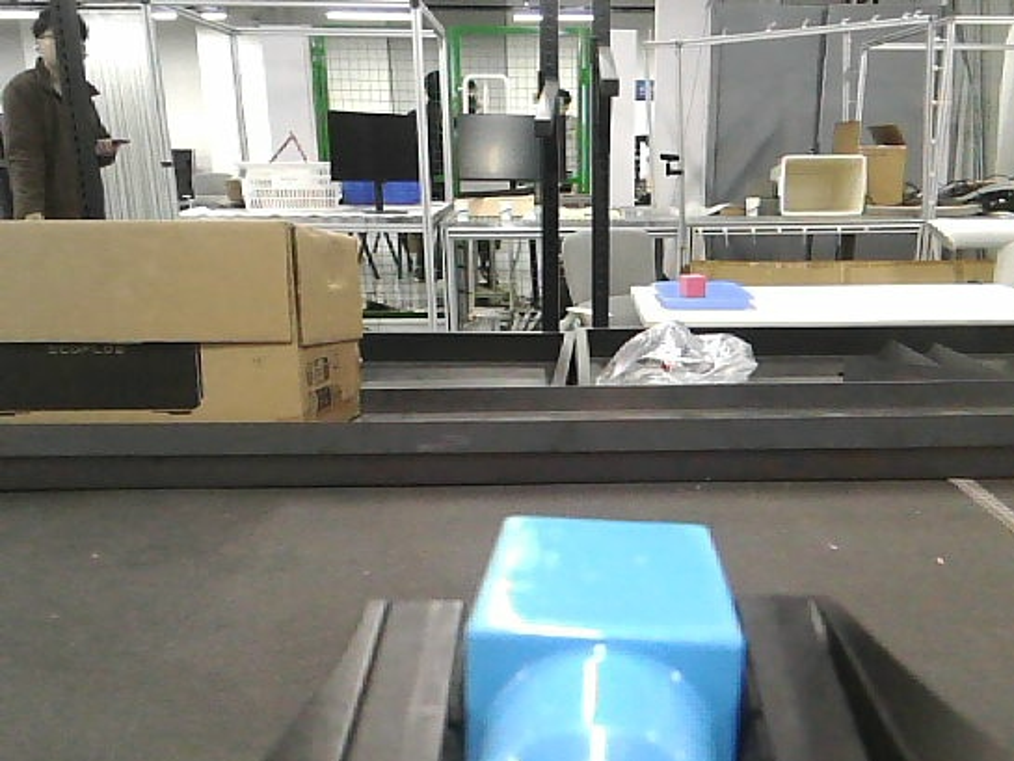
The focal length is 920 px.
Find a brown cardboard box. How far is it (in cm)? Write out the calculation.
Location: (168, 320)
Endpoints: (181, 222), (181, 419)
Size in pixels = 419 - 222 = 197 px
Actual size ≈ 20.9 cm
Distance = focal length · actual size / size in pixels = 920 · 20.9 / 197 = 97.6 cm
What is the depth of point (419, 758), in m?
0.085
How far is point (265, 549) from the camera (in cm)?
85.8
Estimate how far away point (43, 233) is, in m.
0.949
